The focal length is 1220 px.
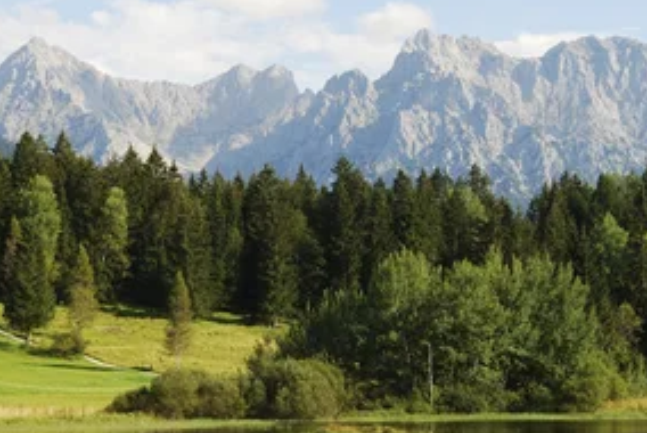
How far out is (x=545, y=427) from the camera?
7593cm

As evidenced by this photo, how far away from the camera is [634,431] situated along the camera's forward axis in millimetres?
70223

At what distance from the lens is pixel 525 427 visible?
76049 millimetres

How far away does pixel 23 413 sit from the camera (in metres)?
74.9

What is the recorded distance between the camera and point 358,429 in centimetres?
7211

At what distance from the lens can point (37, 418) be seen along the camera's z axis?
73613 millimetres

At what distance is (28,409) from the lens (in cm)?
7600
